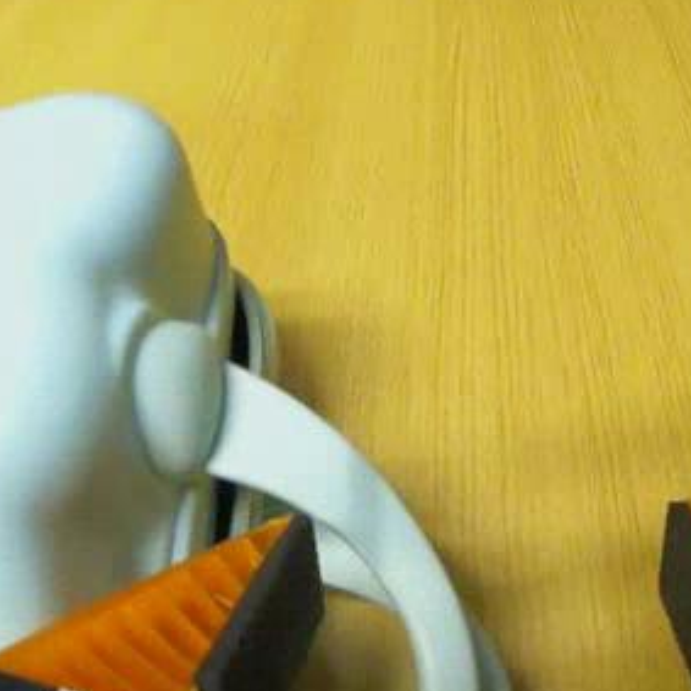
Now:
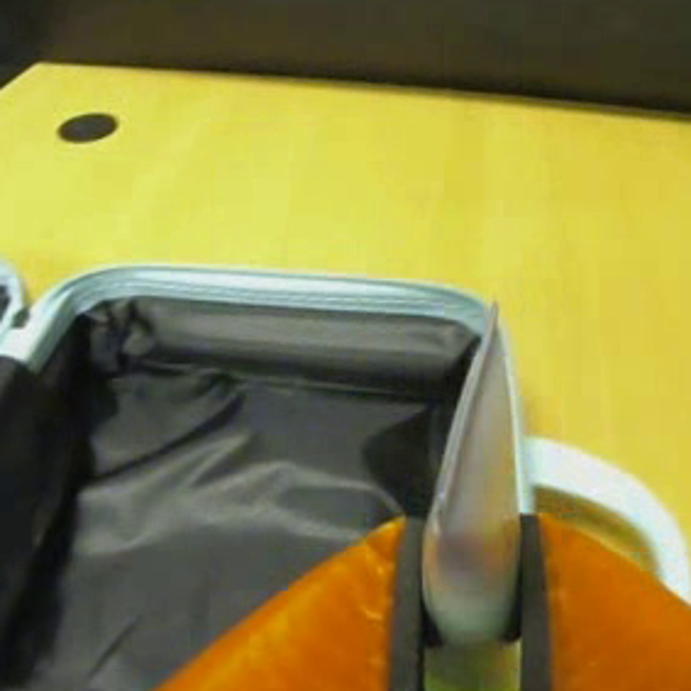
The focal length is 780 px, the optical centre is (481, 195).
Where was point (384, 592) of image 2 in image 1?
on the gripper
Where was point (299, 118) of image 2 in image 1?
out of view
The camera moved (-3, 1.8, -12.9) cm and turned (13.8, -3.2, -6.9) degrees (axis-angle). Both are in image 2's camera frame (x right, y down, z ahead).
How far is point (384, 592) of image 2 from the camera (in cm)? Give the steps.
In image 1: it moves with the camera, so can't triangulate
Depth by eye: about 10.8 cm
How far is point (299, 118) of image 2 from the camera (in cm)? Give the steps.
In image 1: out of view, so can't triangulate
Depth by eye: about 65.6 cm
